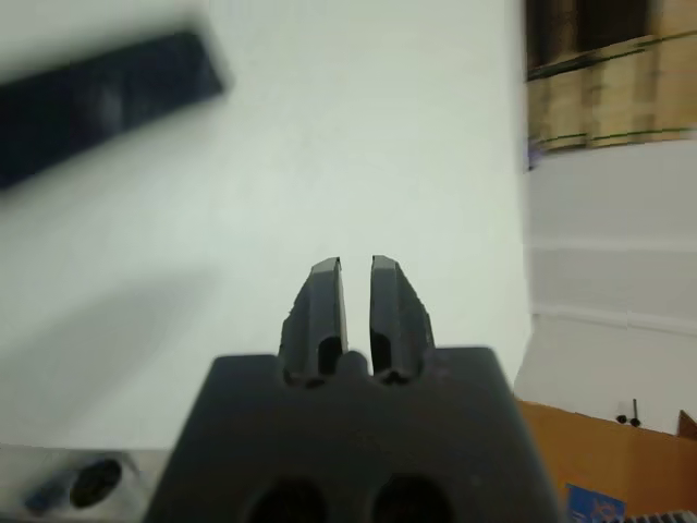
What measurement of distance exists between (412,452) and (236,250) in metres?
0.128

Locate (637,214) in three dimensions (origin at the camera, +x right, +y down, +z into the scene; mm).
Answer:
(1758, -414, 2023)

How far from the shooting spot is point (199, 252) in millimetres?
137

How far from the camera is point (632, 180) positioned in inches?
78.28

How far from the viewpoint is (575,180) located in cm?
215.8

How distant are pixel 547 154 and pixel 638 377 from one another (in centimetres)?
150.5

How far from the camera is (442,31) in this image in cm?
26.2

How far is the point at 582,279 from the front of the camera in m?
2.312

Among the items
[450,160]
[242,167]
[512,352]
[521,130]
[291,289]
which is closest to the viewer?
[242,167]

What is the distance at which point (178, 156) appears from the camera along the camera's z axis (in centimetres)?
12.6

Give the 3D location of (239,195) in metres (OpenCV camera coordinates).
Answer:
(-0.056, -0.039, 0.148)

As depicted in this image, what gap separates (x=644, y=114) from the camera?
6.116 ft

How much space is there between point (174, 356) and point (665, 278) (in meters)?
2.782

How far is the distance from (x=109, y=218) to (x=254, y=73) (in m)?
0.089

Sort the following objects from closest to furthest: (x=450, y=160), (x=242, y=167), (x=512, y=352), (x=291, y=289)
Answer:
(x=242, y=167) < (x=291, y=289) < (x=450, y=160) < (x=512, y=352)

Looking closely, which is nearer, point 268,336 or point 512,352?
point 268,336

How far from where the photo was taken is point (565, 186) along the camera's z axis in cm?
220.4

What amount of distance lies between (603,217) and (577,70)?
923mm

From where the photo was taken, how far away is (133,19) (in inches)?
4.26

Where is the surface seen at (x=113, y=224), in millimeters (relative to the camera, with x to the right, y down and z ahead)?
(-86, -19, 113)

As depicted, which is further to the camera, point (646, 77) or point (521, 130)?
point (646, 77)

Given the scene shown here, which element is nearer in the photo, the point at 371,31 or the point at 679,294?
the point at 371,31

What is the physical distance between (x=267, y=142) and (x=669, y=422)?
2.299 meters
